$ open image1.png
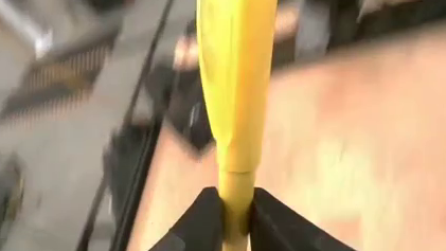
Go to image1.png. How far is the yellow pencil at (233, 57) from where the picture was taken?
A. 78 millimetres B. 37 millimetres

A.

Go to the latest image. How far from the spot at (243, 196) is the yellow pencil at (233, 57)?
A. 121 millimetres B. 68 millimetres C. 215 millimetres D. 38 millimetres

D.

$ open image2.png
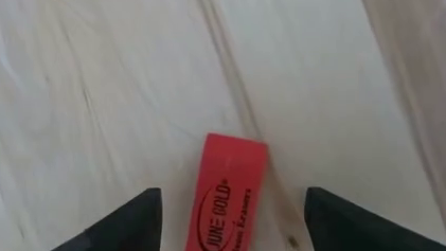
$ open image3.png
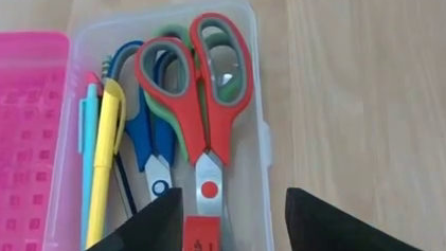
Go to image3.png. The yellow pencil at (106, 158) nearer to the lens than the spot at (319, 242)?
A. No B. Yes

A.

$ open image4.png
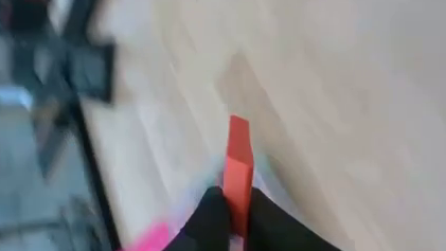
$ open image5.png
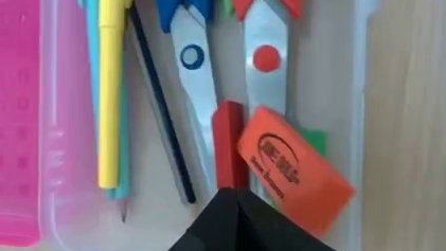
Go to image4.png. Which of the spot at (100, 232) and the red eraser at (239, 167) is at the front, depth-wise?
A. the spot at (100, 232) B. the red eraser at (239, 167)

B.

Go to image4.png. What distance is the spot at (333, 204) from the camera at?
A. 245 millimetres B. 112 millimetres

A.

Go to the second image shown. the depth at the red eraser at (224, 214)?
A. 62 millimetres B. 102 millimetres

B.

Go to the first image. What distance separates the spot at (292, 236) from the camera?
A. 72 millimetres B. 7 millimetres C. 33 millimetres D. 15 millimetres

A.

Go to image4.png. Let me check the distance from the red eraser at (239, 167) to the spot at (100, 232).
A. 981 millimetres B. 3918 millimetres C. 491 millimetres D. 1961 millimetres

C.

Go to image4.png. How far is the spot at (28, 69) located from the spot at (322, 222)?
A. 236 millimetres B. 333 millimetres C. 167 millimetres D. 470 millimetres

D.

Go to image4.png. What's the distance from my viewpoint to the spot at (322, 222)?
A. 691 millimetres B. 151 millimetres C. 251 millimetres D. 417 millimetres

C.

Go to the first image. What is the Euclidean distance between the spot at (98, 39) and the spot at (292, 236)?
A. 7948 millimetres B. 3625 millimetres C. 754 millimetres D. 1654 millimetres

B.

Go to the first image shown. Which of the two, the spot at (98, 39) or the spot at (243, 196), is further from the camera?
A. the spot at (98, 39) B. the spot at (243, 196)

A.

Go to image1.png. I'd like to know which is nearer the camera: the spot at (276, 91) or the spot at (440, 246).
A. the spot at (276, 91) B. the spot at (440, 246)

B.

